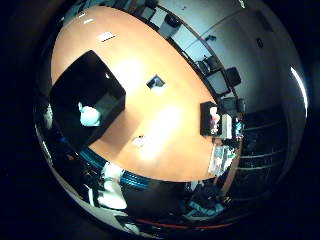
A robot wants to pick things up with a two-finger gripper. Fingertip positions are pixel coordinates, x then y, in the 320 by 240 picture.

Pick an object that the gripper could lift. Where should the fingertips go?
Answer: [[137, 135], [142, 146]]

